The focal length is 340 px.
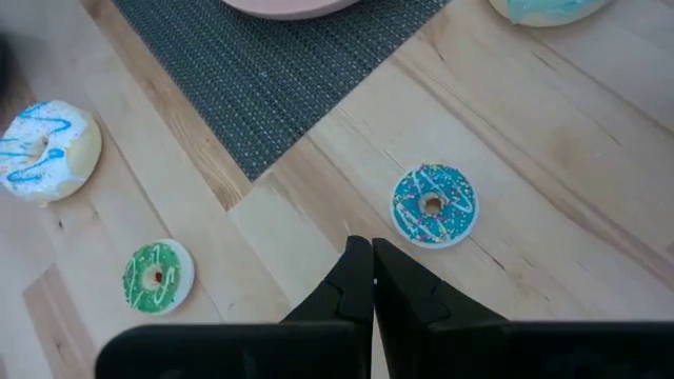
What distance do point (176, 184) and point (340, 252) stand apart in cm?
13.8

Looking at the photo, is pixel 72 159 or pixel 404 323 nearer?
pixel 404 323

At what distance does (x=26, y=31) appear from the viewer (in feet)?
1.141

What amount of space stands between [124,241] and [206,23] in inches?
7.47

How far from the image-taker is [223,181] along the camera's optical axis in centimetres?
24.8

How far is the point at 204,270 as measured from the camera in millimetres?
235

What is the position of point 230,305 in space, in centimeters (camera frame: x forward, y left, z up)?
(22.4, 7.1, -7.5)

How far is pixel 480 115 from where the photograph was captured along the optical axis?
213 millimetres

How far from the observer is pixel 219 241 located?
0.237m

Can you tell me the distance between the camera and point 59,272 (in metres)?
0.266

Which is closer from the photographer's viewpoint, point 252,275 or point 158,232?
point 252,275

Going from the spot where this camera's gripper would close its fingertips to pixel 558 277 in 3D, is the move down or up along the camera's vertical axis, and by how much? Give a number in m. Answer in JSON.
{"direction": "down", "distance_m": 0.027}

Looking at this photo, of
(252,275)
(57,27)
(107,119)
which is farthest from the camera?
(57,27)

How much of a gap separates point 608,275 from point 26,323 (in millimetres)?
395

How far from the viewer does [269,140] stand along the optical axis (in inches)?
9.68

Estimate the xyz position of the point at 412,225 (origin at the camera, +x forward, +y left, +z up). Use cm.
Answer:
(19.0, -4.1, -1.9)

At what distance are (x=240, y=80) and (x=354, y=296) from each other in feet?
0.779

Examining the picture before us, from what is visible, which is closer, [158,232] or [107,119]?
[158,232]

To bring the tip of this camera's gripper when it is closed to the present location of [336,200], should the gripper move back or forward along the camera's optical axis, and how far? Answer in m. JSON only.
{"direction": "forward", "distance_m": 0.114}

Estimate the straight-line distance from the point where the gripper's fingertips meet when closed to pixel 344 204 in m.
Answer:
0.113

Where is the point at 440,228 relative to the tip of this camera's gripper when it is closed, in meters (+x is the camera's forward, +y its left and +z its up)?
(0.077, -0.045, -0.002)

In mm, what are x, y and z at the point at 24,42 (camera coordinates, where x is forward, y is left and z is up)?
(345, 318, 151)

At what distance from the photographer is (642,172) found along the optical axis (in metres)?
0.184

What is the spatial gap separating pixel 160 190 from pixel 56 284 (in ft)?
0.367

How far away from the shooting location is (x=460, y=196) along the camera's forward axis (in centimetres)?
18.8

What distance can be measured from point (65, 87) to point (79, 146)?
0.098 m

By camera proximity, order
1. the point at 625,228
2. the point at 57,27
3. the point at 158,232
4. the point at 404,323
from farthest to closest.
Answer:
the point at 57,27
the point at 158,232
the point at 625,228
the point at 404,323
